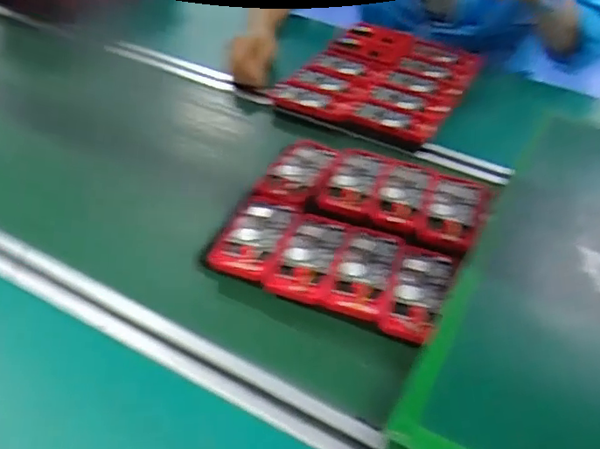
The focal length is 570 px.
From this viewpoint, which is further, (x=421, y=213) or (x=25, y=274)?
(x=421, y=213)

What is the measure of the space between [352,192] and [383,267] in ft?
0.462

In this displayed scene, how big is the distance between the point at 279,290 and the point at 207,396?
13.0 cm

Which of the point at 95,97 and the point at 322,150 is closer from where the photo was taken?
the point at 322,150

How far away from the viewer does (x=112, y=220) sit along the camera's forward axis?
1195 mm

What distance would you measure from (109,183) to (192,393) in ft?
2.407

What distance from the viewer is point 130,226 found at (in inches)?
46.98

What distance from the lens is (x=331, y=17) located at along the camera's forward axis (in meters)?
1.270

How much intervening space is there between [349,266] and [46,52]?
917 mm

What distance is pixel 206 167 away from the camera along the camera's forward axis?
110.9cm

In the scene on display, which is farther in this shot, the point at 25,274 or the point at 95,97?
the point at 95,97

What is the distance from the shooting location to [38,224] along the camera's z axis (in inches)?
47.76

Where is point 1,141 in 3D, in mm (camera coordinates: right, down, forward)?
(-625, -173, 1187)

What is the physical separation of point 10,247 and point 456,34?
0.916 meters

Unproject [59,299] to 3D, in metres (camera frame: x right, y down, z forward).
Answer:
(-0.258, 0.080, 0.607)

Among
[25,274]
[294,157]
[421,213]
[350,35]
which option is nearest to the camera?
[25,274]

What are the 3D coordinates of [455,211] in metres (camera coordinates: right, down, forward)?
(0.194, -0.016, 0.710)

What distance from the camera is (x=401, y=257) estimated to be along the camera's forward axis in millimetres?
645

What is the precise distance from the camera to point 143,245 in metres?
1.193

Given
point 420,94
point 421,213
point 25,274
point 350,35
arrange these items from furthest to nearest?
point 350,35 → point 420,94 → point 421,213 → point 25,274

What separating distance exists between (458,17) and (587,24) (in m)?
0.253

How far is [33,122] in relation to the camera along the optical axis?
1183mm

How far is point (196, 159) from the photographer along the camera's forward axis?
1119 mm
